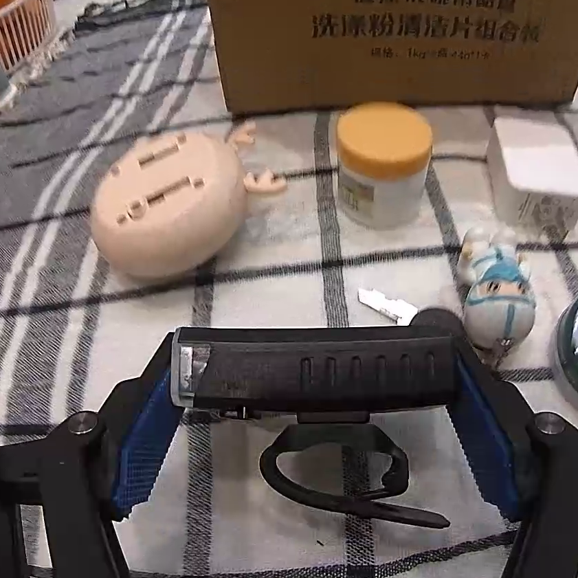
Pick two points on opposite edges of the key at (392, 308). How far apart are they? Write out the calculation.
Real size ≈ 2.4 cm
Edge pixels: (357, 291), (413, 318)
Size in the image = √((413 - 357)² + (318 - 291)²) = 62 px
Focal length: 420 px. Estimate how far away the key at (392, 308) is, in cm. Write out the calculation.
Depth = focal length · real size / size in the image = 420 · 2.4 / 62 = 16.3 cm
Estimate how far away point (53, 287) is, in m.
0.167
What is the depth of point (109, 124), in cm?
25.1
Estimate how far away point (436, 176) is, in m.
0.203
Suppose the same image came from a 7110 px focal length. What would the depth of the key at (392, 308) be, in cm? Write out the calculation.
Depth = focal length · real size / size in the image = 7110 · 2.4 / 62 = 275.2 cm
